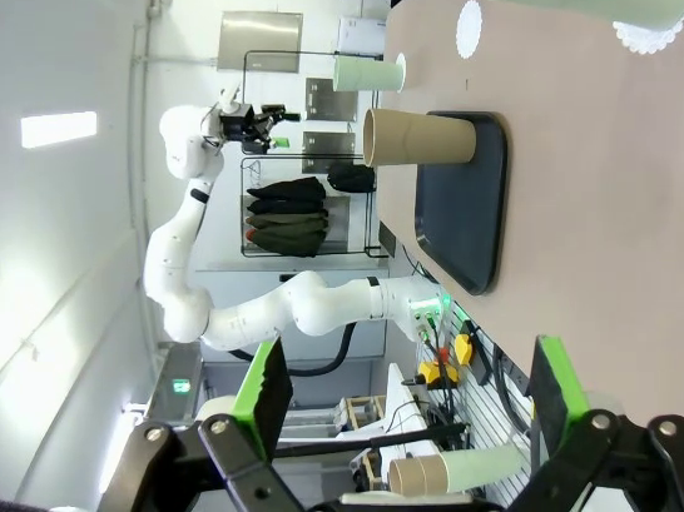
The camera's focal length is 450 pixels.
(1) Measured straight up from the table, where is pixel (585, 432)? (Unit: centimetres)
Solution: 23.1 centimetres
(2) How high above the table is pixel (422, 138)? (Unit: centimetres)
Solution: 9.0 centimetres
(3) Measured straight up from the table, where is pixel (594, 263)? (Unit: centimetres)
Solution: 0.0 centimetres
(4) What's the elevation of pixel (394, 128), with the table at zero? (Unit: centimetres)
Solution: 13.1 centimetres
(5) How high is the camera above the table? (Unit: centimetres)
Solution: 29.6 centimetres
